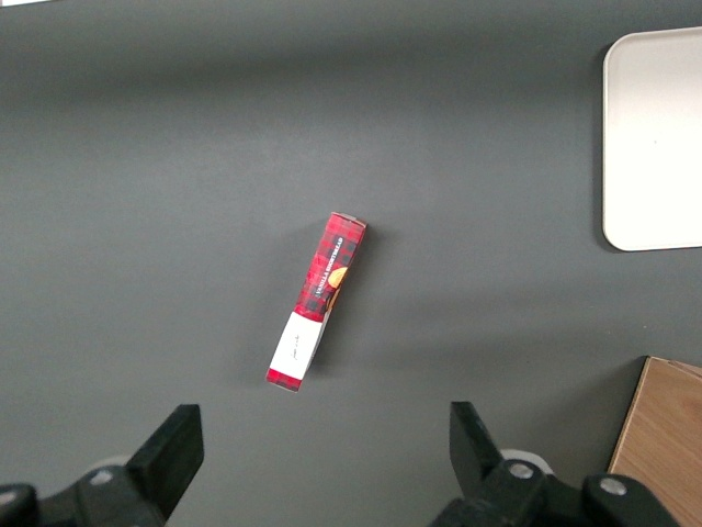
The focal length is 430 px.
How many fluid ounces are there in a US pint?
A US pint holds 16 US fluid ounces.

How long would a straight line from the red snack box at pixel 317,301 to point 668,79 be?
51 centimeters

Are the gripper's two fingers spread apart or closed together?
Spread apart

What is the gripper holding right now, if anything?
Nothing

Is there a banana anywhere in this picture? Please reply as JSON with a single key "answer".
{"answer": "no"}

